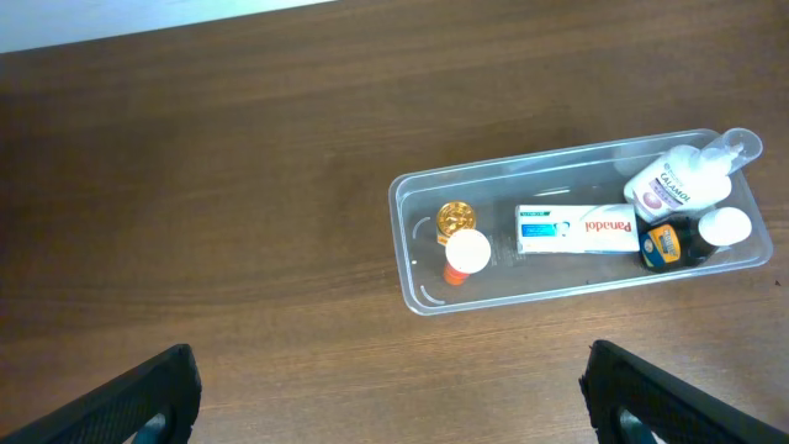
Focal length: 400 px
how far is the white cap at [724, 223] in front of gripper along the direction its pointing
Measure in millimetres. approximately 233 millimeters
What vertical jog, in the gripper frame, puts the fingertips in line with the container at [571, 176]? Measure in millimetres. down 74 millimeters
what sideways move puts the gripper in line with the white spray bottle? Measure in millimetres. right 269 millimeters
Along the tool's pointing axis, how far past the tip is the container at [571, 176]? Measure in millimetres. approximately 341 millimeters
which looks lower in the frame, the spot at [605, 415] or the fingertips the spot at [605, 415]
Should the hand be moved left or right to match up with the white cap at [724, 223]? right
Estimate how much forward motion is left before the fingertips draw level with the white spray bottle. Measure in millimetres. approximately 279 millimeters
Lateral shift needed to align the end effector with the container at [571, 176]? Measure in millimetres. right 191 millimeters
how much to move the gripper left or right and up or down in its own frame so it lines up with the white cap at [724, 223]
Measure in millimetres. right 280 millimeters, down 77 millimeters
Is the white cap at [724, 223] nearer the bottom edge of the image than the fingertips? no
